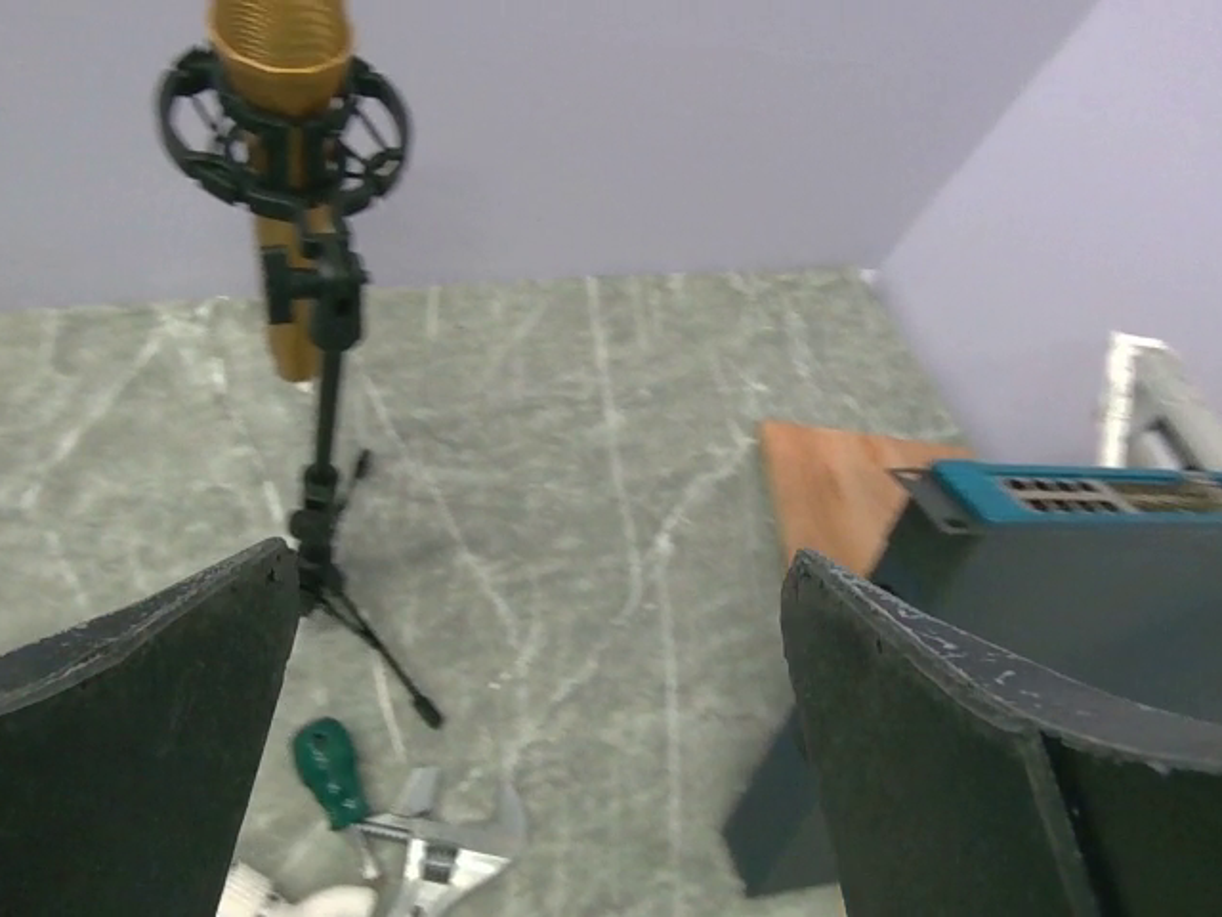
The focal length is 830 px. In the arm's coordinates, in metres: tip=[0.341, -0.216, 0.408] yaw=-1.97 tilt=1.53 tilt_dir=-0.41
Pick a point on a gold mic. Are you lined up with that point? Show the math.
Gold mic: at (279, 39)
Where the gripper would land, going straight down: (331, 896)
Error right in the picture: about -0.087 m
Error up in the picture: about 0.199 m
Picture right, in the arm's axes = (cos(yaw), sin(yaw)) = (cos(-1.97), sin(-1.97)) = (-0.389, -0.921)
Picture up, in the arm's axes = (-sin(yaw), cos(yaw)) = (0.921, -0.389)
Move = error right * picture right + error up * picture up = -0.087 * (-0.389, -0.921) + 0.199 * (0.921, -0.389) = (0.217, 0.003) m
Goal = tip + move = (0.341, -0.216) + (0.217, 0.003) = (0.558, -0.213) m
Length of the move = sqrt(0.217^2 + 0.003^2) = 0.217 m
Lined up (within 0.02 m)? 0.217 >= 0.02, so no
